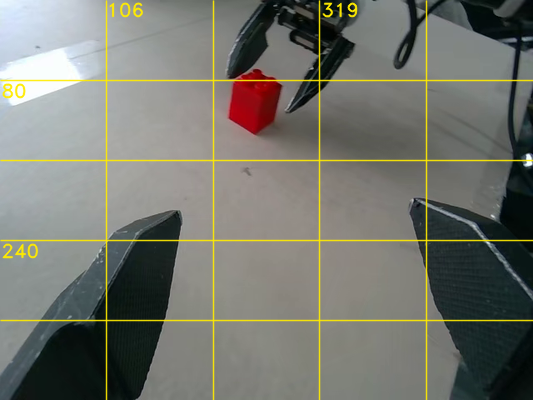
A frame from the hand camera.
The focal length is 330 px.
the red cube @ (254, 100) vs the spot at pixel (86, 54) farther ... the spot at pixel (86, 54)
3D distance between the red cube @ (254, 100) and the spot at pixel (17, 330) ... 20.2 centimeters
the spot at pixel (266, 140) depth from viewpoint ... 26.3 centimeters
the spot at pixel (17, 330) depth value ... 14.6 centimeters
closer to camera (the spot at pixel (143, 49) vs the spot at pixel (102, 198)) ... the spot at pixel (102, 198)
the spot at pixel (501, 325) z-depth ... 6.2 centimeters
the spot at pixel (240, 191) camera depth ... 22.3 centimeters
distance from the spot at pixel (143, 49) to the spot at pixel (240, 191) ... 20.8 centimeters
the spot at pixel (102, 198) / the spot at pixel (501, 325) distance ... 20.3 centimeters
